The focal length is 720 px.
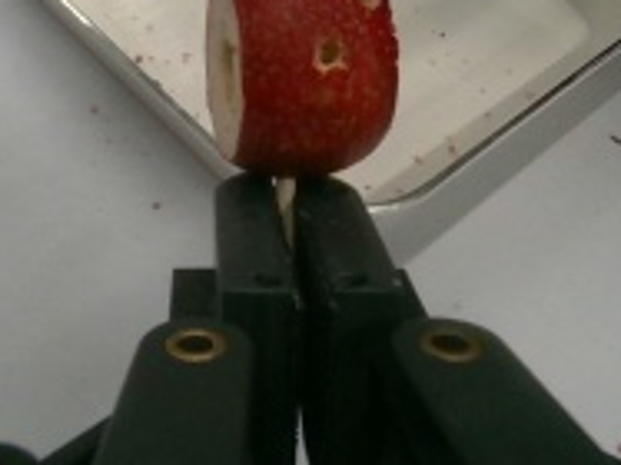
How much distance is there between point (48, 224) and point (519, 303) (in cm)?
10.6

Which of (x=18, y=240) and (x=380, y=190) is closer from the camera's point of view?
(x=18, y=240)

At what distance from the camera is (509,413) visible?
0.212 feet

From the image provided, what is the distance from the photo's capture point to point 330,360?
3.04 inches

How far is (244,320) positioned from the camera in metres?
0.078

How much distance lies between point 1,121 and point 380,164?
9.3cm

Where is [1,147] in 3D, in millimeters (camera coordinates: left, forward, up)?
(73, 161, 20)

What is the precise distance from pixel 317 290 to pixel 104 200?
0.092 m

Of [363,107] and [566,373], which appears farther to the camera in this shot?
[566,373]

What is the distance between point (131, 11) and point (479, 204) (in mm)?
105

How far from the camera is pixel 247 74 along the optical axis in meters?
0.085

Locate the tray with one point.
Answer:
[566, 91]

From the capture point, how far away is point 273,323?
78mm

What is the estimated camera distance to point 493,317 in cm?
16.5

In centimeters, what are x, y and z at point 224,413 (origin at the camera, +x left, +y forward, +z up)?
(0.8, 6.2, -1.5)

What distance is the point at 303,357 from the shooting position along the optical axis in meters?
0.084

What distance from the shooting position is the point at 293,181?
98 mm

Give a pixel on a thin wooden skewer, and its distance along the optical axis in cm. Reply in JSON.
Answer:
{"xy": [283, 194], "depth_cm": 9.8}

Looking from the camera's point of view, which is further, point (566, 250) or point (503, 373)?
point (566, 250)
